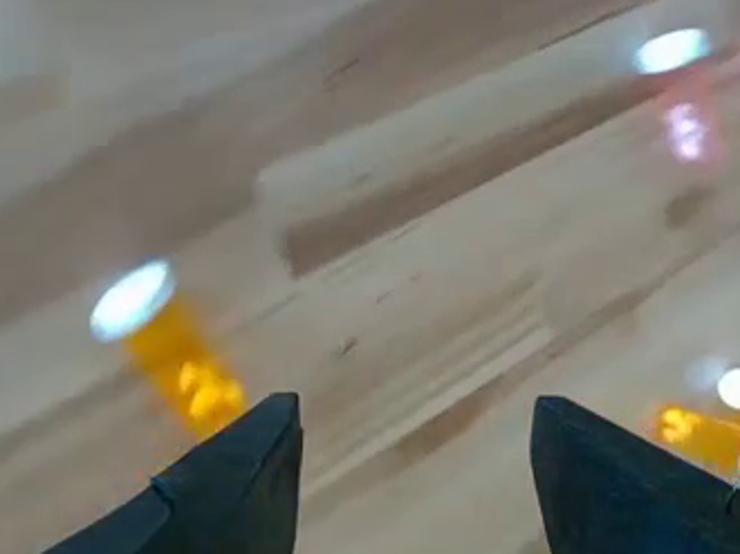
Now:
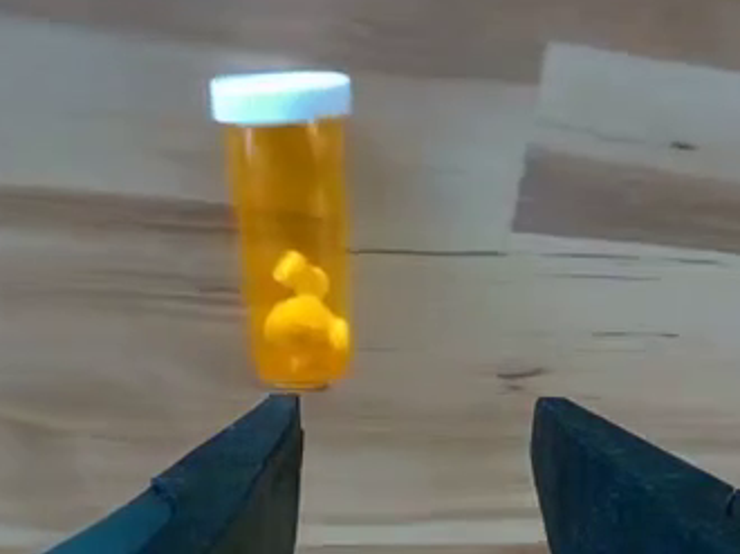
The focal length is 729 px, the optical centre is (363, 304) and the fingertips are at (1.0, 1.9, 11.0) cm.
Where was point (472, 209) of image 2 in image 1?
[268, 281]
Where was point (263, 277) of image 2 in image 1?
[175, 390]
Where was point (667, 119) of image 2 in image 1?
[346, 169]
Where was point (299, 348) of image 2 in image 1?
[221, 418]
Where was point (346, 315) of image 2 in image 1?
[234, 378]
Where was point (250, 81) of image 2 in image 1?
[111, 300]
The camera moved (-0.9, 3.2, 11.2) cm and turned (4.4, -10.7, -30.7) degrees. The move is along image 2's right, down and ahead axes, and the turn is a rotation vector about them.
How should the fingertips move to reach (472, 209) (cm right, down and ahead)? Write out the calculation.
In image 1: (268, 281)
Lens distortion: small
With the camera's turn undone = (268, 281) rotated by (-4.4, 10.7, 30.7) degrees = (409, 325)
Parallax in y = 325 - 209 = 116 px
Pixels from centre = 325 - 304 = 21 px
Depth = (focal length * move down - pixels from centre * move ahead) / parallax = (729 * 3.2 - 21 * 11.2) / 116 = (2332.8 - 235.2) / 116 = 2097.6 / 116 = 18.1 cm
Right of the camera = (x - centre x) * depth / focal length = (472 - 363) * 18.1 / 729 = 2.7 cm
Down from the camera = (y - centre y) * depth / focal length = (209 - 304) * 18.1 / 729 = -2.4 cm
Offset = (right, down, depth) - fingertips = (2.7, -2.4, 18.1) - (1.0, 1.9, 11.0) = (1.7, -4.3, 7.1) cm
Between the fingers? no
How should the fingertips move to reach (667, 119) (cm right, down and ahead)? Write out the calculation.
In image 1: (346, 169)
Lens distortion: small
With the camera's turn undone = (346, 169) rotated by (-4.4, 10.7, 30.7) degrees = (534, 268)
Parallax in y = 268 - 119 = 149 px
Pixels from centre = 268 - 304 = -36 px
Depth = (focal length * move down - pixels from centre * move ahead) / parallax = (729 * 3.2 - (-36) * 11.2) / 149 = (2332.8 - (-403.2)) / 149 = 2736 / 149 = 18.4 cm
Right of the camera = (x - centre x) * depth / focal length = (667 - 363) * 18.4 / 729 = 7.7 cm
Down from the camera = (y - centre y) * depth / focal length = (119 - 304) * 18.4 / 729 = -4.7 cm
Offset = (right, down, depth) - fingertips = (7.7, -4.7, 18.4) - (1.0, 1.9, 11.0) = (6.7, -6.6, 7.4) cm
Between the fingers? no
